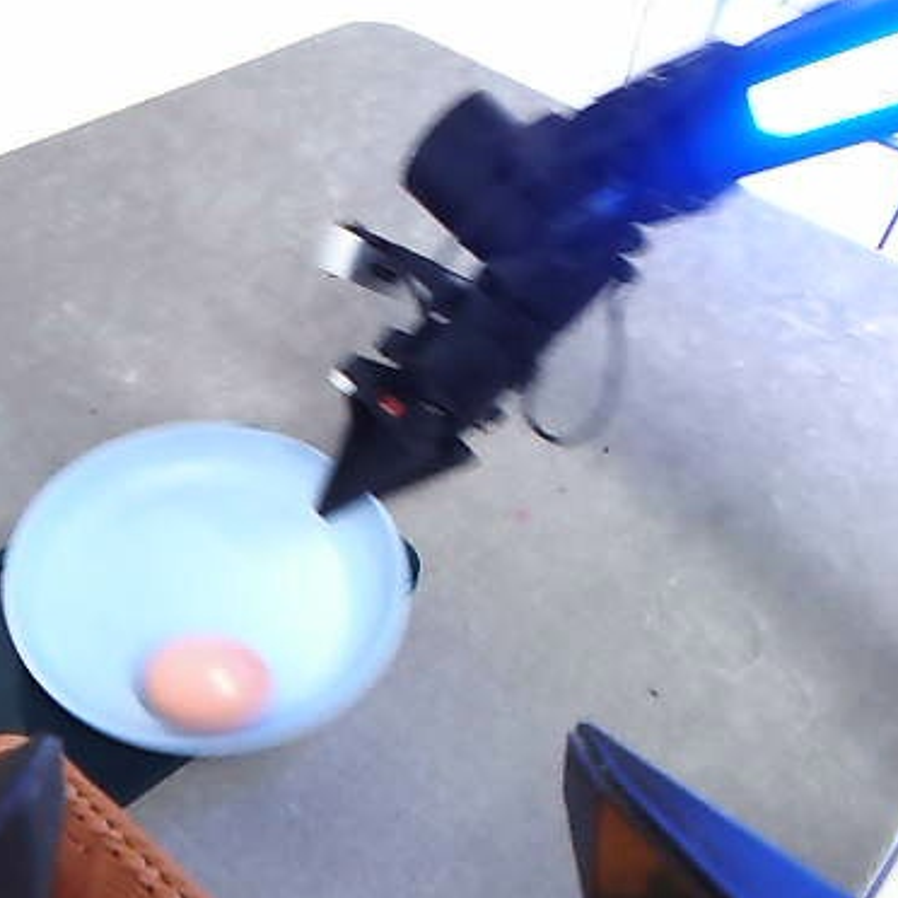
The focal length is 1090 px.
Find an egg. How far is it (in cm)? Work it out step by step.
Pixel: (206, 681)
Edge pixels: (143, 684), (271, 684)
Size in pixels = 271 − 143 = 128 px
Actual size ≈ 6.4 cm
Distance from the camera = focal length × actual size / size in pixels = 1090 × 6.4 / 128 = 54.5 cm
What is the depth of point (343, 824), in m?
0.524
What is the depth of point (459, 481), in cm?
69.9
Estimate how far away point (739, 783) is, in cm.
56.2
